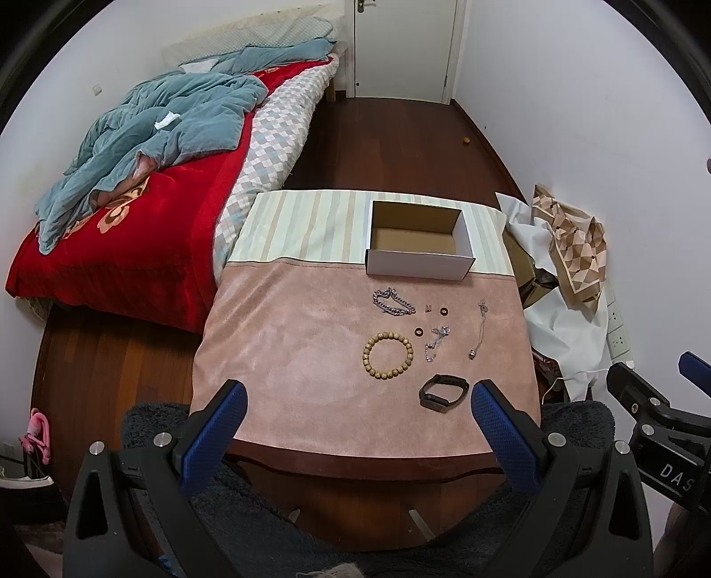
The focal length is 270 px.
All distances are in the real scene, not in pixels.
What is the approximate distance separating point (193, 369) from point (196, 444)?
1.353ft

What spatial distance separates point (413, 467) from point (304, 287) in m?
0.34

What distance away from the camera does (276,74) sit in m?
1.06

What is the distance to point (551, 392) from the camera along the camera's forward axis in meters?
0.77

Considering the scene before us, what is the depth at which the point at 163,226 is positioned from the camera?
480 mm

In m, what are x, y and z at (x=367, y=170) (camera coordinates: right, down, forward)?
(0.056, -0.708, 1.350)

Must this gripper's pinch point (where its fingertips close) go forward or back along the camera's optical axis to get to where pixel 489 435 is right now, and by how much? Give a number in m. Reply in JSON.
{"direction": "back", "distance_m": 0.041}

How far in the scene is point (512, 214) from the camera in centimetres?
91.6

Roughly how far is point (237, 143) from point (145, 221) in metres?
0.34

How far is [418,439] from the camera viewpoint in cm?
35.4

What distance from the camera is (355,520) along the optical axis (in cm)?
63.0

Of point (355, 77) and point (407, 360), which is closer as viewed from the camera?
point (407, 360)

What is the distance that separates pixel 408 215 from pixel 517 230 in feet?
2.03

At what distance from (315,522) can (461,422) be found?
0.62 m

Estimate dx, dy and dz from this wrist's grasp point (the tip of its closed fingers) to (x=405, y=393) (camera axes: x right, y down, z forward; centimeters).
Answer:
(7.3, 10.2, 25.8)

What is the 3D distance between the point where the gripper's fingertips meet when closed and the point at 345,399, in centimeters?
27.5

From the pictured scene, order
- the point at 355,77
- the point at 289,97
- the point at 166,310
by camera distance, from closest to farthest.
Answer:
the point at 166,310 < the point at 289,97 < the point at 355,77

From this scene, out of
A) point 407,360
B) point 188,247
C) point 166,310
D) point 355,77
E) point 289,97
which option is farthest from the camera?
point 355,77

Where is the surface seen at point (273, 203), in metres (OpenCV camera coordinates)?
(-0.192, -0.225, 0.578)

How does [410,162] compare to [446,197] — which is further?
[410,162]

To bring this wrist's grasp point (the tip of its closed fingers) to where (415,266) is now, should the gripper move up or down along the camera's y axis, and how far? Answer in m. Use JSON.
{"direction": "up", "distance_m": 0.095}

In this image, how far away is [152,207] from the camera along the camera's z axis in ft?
1.68

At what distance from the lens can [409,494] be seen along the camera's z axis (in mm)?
673

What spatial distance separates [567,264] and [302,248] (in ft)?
2.93

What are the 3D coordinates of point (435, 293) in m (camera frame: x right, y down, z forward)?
(0.139, -0.016, 0.470)

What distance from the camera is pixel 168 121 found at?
0.59 metres

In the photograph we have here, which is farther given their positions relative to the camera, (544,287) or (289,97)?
(289,97)
